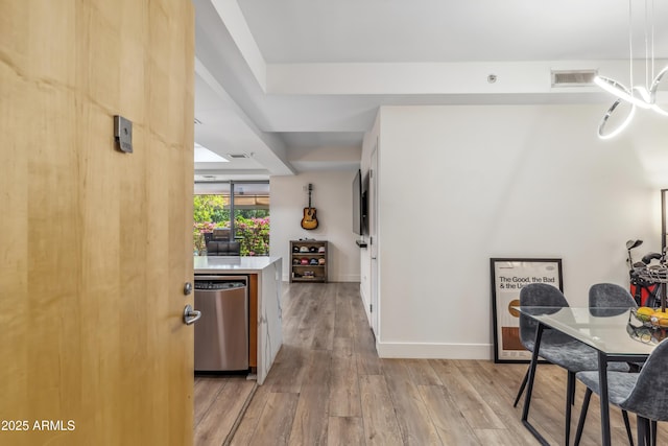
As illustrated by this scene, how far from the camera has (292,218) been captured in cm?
703

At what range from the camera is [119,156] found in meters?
0.89

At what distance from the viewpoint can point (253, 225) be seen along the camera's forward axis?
25.3 ft

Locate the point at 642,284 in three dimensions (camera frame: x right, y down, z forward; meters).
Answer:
(2.79, 0.56, 2.92)

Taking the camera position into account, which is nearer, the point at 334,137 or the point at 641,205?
the point at 641,205

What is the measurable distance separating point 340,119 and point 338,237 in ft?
12.1

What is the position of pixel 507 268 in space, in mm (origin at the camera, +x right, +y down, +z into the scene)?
(1624, 429, 3018)

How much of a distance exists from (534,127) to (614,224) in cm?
116

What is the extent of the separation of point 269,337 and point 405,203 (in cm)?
173

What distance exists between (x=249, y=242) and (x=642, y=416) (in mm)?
7164

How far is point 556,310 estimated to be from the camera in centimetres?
211

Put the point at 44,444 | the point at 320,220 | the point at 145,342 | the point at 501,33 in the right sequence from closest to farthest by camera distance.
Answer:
the point at 44,444 < the point at 145,342 < the point at 501,33 < the point at 320,220

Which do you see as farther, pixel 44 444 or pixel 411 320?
pixel 411 320

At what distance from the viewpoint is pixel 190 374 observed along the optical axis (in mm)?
1325

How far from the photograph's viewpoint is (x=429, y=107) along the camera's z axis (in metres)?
3.06

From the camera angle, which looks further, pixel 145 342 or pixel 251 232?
pixel 251 232

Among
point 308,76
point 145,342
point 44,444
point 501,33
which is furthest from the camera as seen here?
point 308,76

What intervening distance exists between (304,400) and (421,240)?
1.69 metres

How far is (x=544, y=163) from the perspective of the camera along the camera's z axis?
303 centimetres

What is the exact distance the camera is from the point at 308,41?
2.49m

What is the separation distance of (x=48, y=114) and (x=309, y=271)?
622 centimetres

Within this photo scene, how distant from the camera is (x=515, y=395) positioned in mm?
2375

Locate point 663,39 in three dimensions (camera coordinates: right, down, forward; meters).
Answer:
(2.49, -1.39, 2.44)
